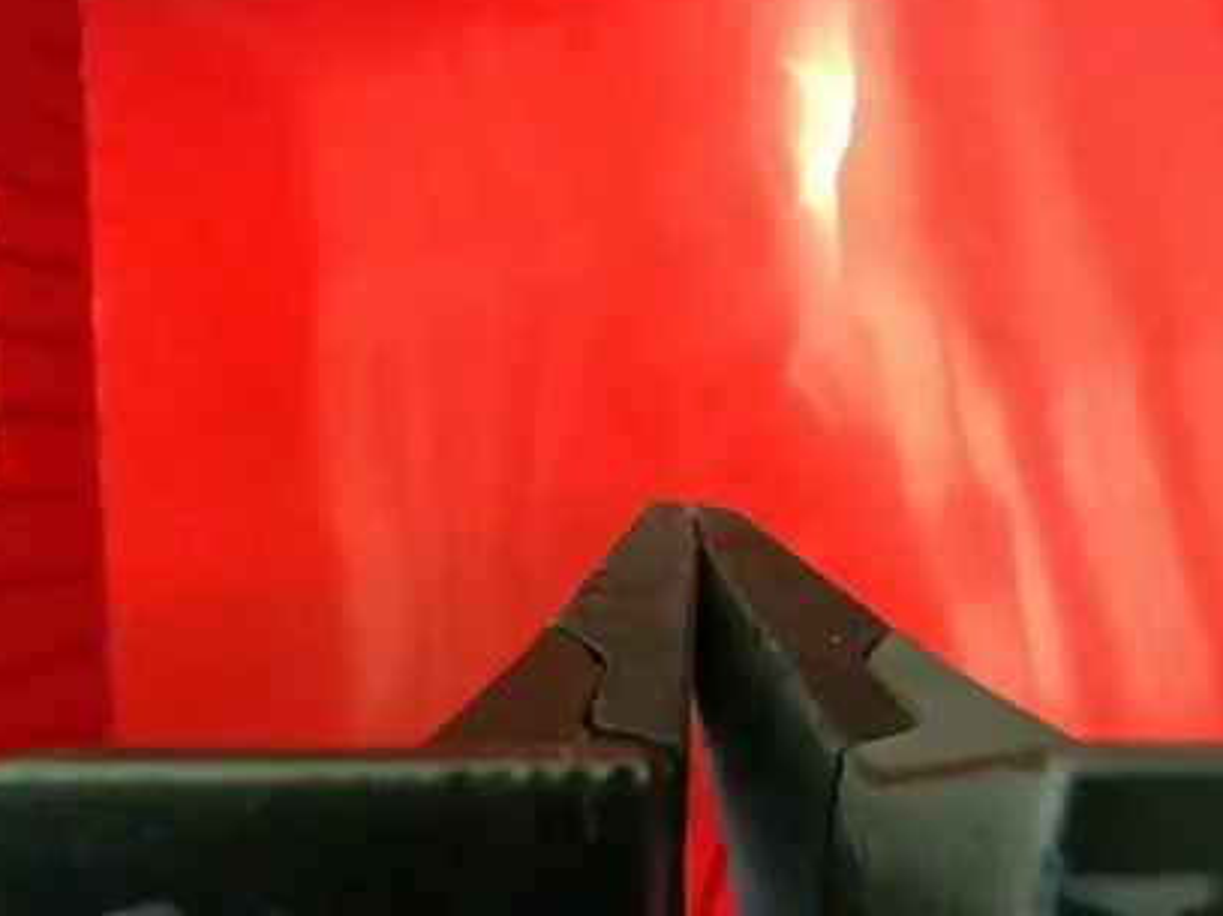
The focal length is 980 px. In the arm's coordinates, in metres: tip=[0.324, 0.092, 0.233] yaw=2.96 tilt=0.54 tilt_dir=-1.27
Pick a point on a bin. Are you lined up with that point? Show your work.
Bin: at (924, 193)
Spot straight below the gripper: (813, 525)
Error right in the picture ≈ 0.031 m
Error up in the picture ≈ 0.084 m
Picture right, in the arm's axes = (cos(yaw), sin(yaw)) = (cos(2.96), sin(2.96)) = (-0.984, 0.181)
Picture up, in the arm's axes = (-sin(yaw), cos(yaw)) = (-0.181, -0.984)
Move = error right · picture right + error up · picture up = 0.031 · (-0.984, 0.181) + 0.084 · (-0.181, -0.984) = (-0.046, -0.077) m
Target = tip + move = (0.324, 0.092) + (-0.046, -0.077) = (0.278, 0.015) m
Length of the move = √((-0.046)² + (-0.077)²) = 0.090 m
Lined up (within 0.02 m)? 0.090 ≥ 0.02, so no
